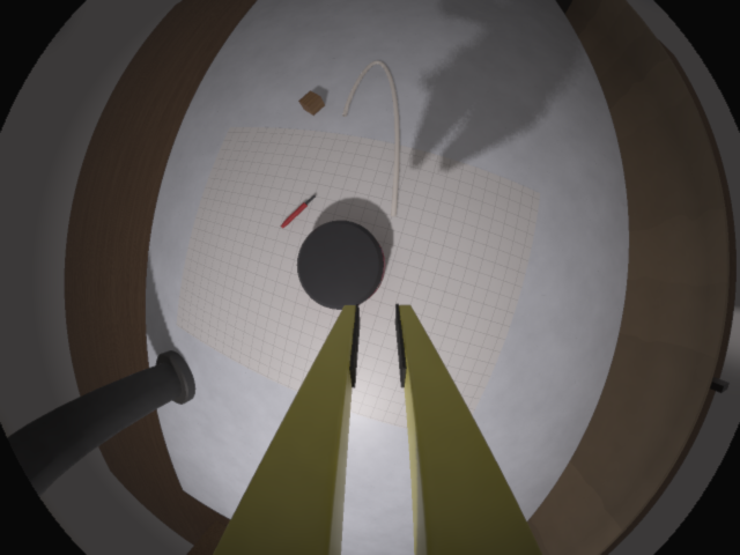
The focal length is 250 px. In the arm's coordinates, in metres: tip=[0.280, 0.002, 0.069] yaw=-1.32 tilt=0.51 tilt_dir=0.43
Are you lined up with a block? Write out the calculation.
Block: at (311, 103)
Where the gripper would land: (389, 293)
Gap right in the image ≈ -0.086 m
Gap up in the image ≈ 0.231 m
Image right, in the arm's axes = (cos(yaw), sin(yaw)) = (cos(-1.32), sin(-1.32)) = (0.248, -0.969)
Image up, in the arm's axes = (-sin(yaw), cos(yaw)) = (0.969, 0.248)
Move = gap right × image right + gap up × image up = -0.086 × (0.248, -0.969) + 0.231 × (0.969, 0.248) = (0.203, 0.141) m
New position = tip + move = (0.280, 0.002) + (0.203, 0.141) = (0.483, 0.143) m
Length of the move = √(0.203² + 0.141²) = 0.247 m
Lined up (within 0.02 m)? 0.247 ≥ 0.02, so no
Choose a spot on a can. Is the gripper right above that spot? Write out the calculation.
Can: at (340, 264)
Where the gripper would land: (389, 293)
Gap right in the image ≈ -0.043 m
Gap up in the image ≈ 0.031 m
Image right, in the arm's axes = (cos(yaw), sin(yaw)) = (cos(-1.32), sin(-1.32)) = (0.248, -0.969)
Image up, in the arm's axes = (-sin(yaw), cos(yaw)) = (0.969, 0.248)
Move = gap right × image right + gap up × image up = -0.043 × (0.248, -0.969) + 0.031 × (0.969, 0.248) = (0.019, 0.049) m
New position = tip + move = (0.280, 0.002) + (0.019, 0.049) = (0.299, 0.051) m
Length of the move = √(0.019² + 0.049²) = 0.053 m
Lined up (within 0.02 m)? 0.053 ≥ 0.02, so no
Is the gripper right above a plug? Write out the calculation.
Plug: at (296, 212)
Where the gripper would land: (389, 293)
Gap right in the image ≈ -0.101 m
Gap up in the image ≈ 0.091 m
Image right, in the arm's axes = (cos(yaw), sin(yaw)) = (cos(-1.32), sin(-1.32)) = (0.248, -0.969)
Image up, in the arm's axes = (-sin(yaw), cos(yaw)) = (0.969, 0.248)
Move = gap right × image right + gap up × image up = -0.101 × (0.248, -0.969) + 0.091 × (0.969, 0.248) = (0.063, 0.120) m
New position = tip + move = (0.280, 0.002) + (0.063, 0.120) = (0.343, 0.122) m
Length of the move = √(0.063² + 0.120²) = 0.136 m
Lined up (within 0.02 m)? 0.136 ≥ 0.02, so no
